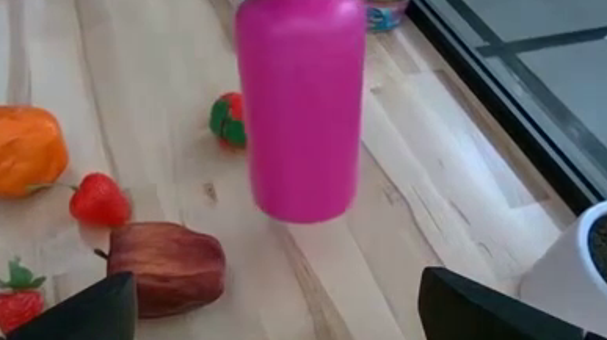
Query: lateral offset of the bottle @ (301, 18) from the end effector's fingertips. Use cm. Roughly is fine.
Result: right by 2
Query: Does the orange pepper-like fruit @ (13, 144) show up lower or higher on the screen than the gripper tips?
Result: Higher
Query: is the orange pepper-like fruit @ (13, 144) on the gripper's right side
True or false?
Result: False
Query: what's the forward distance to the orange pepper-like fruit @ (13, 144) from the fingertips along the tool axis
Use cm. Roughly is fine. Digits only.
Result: 26
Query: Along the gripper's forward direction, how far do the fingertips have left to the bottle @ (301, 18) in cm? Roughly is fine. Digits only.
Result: 17
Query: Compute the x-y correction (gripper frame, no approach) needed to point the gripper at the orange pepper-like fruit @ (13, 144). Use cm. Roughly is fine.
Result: left by 17 / down by 3
